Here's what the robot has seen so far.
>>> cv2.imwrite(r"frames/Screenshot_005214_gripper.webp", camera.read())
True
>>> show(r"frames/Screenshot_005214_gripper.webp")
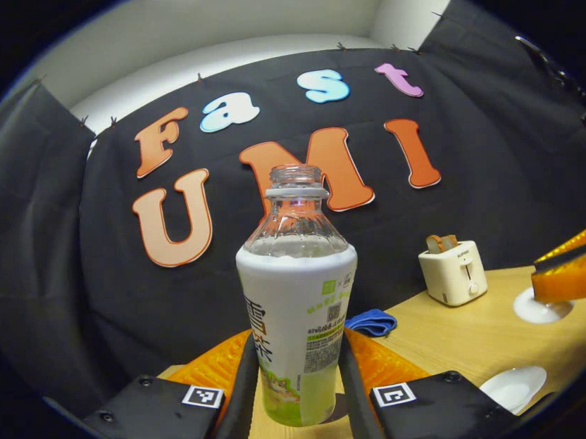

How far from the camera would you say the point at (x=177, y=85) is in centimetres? 96.0cm
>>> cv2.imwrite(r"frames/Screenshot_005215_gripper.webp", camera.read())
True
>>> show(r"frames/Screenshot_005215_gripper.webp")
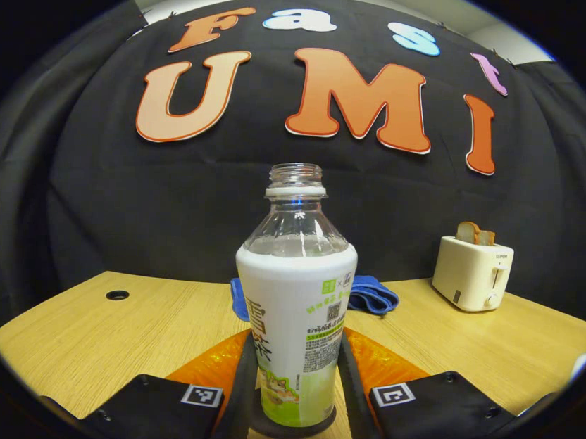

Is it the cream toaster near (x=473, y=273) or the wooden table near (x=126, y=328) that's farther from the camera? The cream toaster
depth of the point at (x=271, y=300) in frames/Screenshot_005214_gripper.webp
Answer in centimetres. 8.5cm
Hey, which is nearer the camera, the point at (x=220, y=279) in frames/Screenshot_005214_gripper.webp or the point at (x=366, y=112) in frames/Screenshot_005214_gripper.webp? The point at (x=220, y=279) in frames/Screenshot_005214_gripper.webp
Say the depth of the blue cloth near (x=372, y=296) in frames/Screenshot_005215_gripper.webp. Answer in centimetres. 36.2cm
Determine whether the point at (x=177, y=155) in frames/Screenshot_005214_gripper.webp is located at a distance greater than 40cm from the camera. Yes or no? Yes
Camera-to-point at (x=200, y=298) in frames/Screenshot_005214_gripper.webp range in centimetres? 57.3cm
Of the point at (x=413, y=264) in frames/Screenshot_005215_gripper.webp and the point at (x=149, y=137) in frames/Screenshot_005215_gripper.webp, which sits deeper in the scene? The point at (x=413, y=264) in frames/Screenshot_005215_gripper.webp
